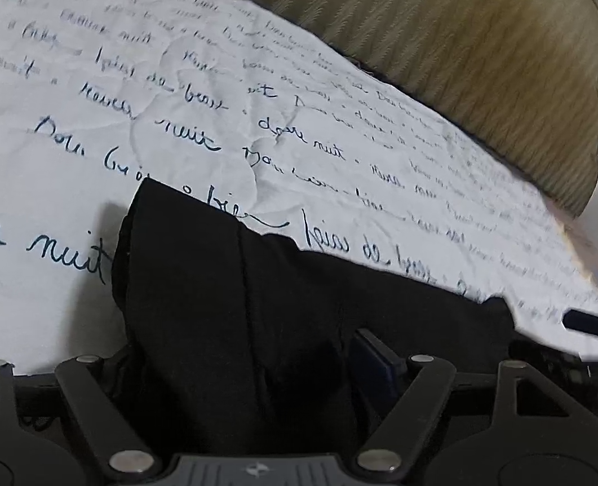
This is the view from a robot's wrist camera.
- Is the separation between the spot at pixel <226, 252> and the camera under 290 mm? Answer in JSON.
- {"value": true}
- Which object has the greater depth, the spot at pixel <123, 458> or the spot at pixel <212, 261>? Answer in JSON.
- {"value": "spot at pixel <212, 261>"}
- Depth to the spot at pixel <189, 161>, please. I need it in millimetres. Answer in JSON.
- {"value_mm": 242}
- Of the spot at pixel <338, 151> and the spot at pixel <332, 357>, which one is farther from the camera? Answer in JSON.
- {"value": "spot at pixel <338, 151>"}
